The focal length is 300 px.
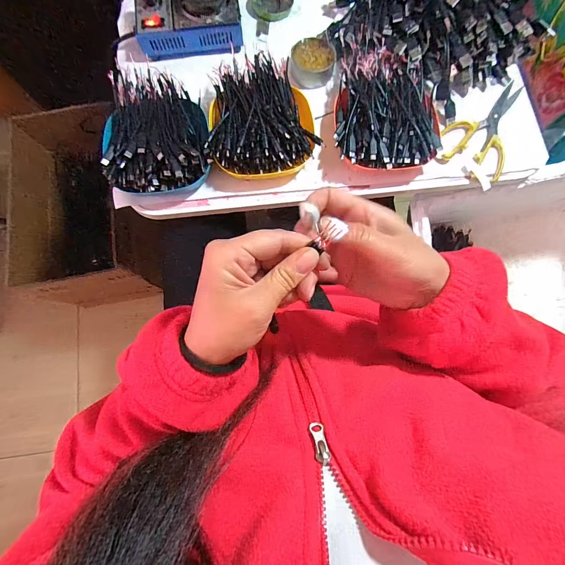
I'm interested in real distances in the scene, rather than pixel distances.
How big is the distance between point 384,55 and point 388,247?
327 millimetres

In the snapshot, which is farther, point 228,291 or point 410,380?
point 410,380

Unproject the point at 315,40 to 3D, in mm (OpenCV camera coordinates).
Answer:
(47, -350, 439)

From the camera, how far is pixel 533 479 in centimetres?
17.7

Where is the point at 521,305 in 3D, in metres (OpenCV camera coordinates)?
(0.498, 0.047, 0.633)

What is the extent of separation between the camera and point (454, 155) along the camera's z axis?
423 mm

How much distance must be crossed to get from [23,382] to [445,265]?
4.929 feet

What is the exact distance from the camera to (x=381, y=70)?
396 mm

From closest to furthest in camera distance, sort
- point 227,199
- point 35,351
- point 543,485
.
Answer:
1. point 543,485
2. point 227,199
3. point 35,351

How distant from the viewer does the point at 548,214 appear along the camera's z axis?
0.600 metres

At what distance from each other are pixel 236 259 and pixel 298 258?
0.043m

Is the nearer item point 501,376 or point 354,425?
point 354,425

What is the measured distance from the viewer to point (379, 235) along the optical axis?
224 millimetres

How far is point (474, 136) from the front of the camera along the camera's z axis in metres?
0.435

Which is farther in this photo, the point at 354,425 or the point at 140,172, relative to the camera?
the point at 140,172

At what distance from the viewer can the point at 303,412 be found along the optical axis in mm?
239

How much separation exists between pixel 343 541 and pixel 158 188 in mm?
396

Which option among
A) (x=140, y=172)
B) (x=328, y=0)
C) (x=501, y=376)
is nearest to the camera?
(x=501, y=376)

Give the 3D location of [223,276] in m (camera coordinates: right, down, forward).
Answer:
(-0.039, -0.004, 0.200)

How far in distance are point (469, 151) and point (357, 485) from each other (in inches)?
17.67

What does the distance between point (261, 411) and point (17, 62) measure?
107.6 centimetres

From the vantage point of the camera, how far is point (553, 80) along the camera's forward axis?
2.349ft

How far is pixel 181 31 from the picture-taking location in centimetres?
42.7
